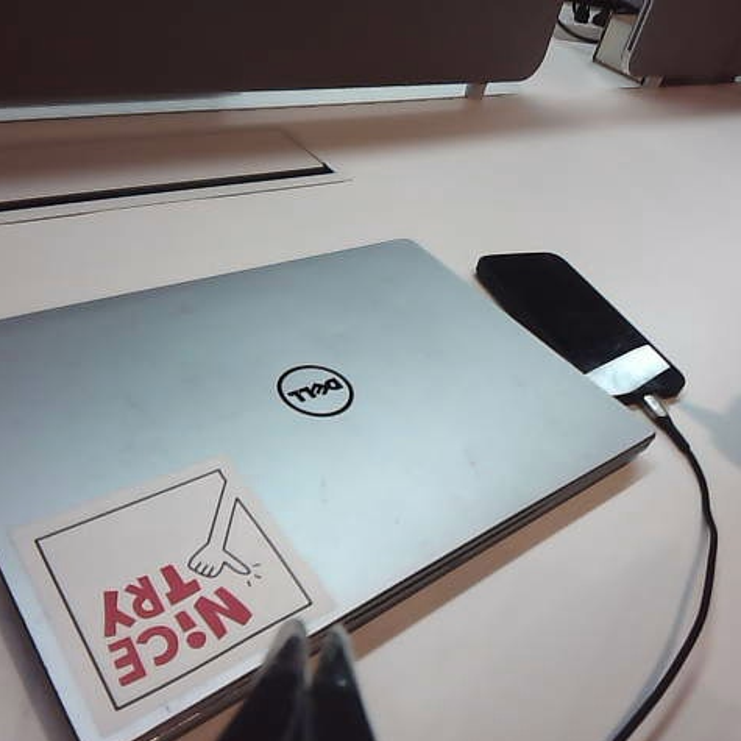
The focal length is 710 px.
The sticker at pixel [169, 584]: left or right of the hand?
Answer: Left
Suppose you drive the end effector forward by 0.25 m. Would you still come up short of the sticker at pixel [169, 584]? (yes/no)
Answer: No
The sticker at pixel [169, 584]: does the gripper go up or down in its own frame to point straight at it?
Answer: Down
